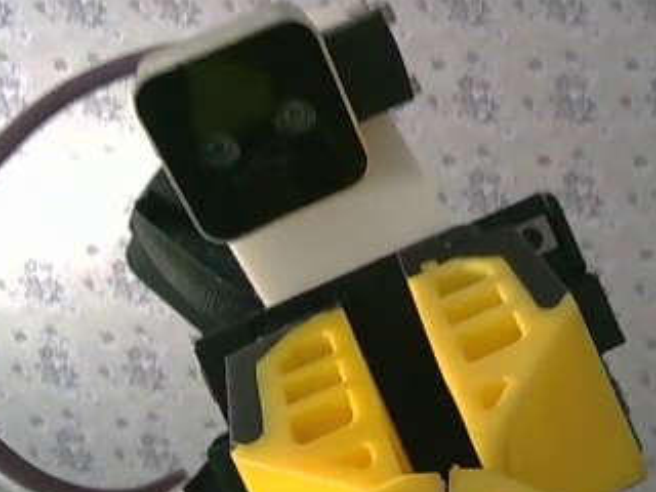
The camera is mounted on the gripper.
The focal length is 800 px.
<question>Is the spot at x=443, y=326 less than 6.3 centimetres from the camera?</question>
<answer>No.</answer>
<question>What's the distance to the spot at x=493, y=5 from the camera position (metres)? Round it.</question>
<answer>It's roughly 0.70 metres from the lens.</answer>
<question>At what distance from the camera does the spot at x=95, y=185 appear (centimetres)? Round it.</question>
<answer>Roughly 78 centimetres from the viewpoint.</answer>
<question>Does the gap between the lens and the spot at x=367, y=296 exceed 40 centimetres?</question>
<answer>No.</answer>
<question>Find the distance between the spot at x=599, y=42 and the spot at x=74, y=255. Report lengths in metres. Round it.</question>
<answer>Close to 0.53 metres.</answer>
